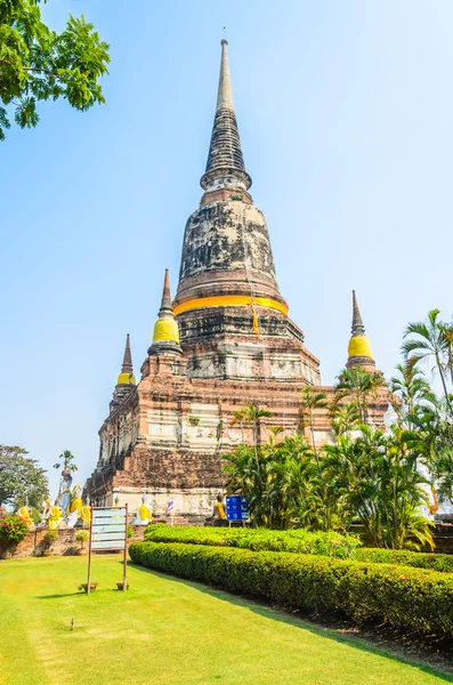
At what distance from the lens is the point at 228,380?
32.7 m

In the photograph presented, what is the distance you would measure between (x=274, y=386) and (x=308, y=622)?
23.0 metres

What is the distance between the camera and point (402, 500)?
16.3 metres

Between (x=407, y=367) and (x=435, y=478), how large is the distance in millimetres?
3398

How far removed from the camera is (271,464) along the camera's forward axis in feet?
67.1

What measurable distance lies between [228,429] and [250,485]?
9350mm

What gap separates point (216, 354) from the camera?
34.3 m

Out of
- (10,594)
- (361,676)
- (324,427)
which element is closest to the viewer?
(361,676)

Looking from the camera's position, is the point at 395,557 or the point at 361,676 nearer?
the point at 361,676

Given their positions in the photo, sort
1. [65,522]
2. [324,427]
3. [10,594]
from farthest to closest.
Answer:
[324,427] → [65,522] → [10,594]

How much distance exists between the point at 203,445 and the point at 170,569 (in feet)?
48.9

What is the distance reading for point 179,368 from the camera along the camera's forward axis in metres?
31.9

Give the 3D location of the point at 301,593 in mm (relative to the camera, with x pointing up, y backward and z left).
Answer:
(-4144, -9680, -1246)

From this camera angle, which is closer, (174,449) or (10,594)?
(10,594)

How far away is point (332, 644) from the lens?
7574 mm

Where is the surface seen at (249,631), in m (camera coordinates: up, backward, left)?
(-4.09, -8.28, -0.32)

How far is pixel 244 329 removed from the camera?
1388 inches

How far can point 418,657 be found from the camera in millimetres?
7031

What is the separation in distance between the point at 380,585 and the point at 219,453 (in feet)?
71.3

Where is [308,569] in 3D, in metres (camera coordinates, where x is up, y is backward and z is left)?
(-3.76, -9.70, -1.36)

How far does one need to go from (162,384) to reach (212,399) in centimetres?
278

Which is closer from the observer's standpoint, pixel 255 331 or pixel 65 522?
pixel 65 522

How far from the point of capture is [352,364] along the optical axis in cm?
3672
